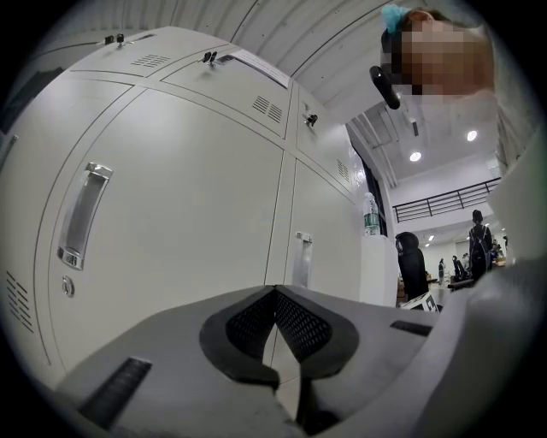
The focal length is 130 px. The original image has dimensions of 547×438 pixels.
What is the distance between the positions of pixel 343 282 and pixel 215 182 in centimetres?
31.9

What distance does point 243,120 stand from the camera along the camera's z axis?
0.187 metres

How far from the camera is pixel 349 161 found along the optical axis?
1.469ft

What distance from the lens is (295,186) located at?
0.732 ft

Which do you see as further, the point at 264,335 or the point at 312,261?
the point at 312,261

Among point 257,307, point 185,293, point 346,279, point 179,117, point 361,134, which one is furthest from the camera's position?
point 361,134

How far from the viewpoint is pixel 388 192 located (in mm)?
4564

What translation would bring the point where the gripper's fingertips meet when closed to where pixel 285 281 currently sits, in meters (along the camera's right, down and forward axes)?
(0.007, 0.035, 0.062)

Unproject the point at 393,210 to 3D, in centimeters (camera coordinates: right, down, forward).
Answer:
(507.0, -34.7, 432.8)

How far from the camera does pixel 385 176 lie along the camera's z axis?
446.8 centimetres

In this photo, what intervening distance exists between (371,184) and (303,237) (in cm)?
529.1

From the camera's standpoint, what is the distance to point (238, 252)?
0.144 metres

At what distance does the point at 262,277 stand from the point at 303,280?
0.076 metres

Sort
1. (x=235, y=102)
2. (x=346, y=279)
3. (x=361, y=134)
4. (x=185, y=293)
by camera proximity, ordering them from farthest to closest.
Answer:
(x=361, y=134)
(x=346, y=279)
(x=235, y=102)
(x=185, y=293)

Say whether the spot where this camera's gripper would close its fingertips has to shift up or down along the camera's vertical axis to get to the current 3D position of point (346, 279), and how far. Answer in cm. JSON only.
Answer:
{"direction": "down", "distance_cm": 9.2}

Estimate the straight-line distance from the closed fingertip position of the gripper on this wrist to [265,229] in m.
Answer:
0.075

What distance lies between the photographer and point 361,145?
3.451m

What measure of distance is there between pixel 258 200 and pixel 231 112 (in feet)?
0.534

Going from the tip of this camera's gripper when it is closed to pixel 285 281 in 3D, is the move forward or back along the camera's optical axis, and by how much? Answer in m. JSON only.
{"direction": "forward", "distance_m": 0.063}

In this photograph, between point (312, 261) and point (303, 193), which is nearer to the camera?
point (312, 261)

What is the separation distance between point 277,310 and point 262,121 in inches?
11.48

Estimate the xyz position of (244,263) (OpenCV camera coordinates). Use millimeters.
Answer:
(-35, 53, 145)

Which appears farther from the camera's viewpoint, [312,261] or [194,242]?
[312,261]

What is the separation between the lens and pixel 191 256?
115mm

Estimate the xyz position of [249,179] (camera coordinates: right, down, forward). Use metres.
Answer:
(-0.034, -0.055, 0.172)

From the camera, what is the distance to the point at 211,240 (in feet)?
0.426

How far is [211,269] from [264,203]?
10.8cm
